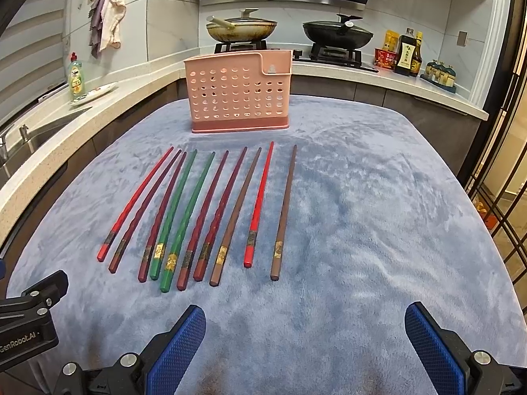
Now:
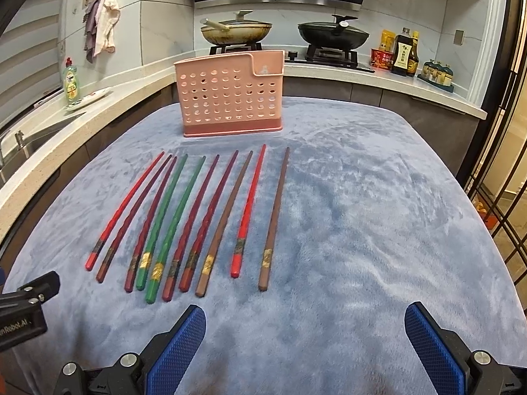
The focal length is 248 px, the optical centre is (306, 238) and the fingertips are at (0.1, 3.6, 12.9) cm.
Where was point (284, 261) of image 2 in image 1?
[294, 253]
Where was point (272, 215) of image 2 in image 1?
[282, 209]
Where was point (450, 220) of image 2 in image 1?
[451, 218]
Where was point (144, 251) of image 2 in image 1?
[157, 242]
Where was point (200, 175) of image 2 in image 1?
[210, 171]
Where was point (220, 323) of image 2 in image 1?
[233, 311]
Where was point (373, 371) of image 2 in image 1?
[378, 356]
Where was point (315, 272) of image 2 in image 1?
[324, 263]
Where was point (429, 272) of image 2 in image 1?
[430, 266]
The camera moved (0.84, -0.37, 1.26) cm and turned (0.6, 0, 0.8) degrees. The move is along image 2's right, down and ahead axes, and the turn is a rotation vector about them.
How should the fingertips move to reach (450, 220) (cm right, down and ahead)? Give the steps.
In image 1: (451, 218)
Lens distortion: too large to triangulate
Estimated depth: about 27.2 cm
Right of the camera: about 18.1 cm
Down from the camera: about -2.2 cm
From the fingertips = (right, down, depth) - fingertips = (18.1, -2.2, 27.2) - (0.1, 3.6, 12.9) = (18.0, -5.8, 14.3) cm
Between the fingers? no
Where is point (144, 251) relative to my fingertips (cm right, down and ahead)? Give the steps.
In image 1: (157, 242)
Lens distortion: too large to triangulate
Estimated depth: about 20.9 cm
Right of the camera: about -16.1 cm
Down from the camera: about 1.2 cm
From the fingertips = (right, down, depth) - fingertips = (-16.1, 1.2, 20.9) - (0.1, 3.6, 12.9) = (-16.2, -2.4, 8.0) cm
Between the fingers? no
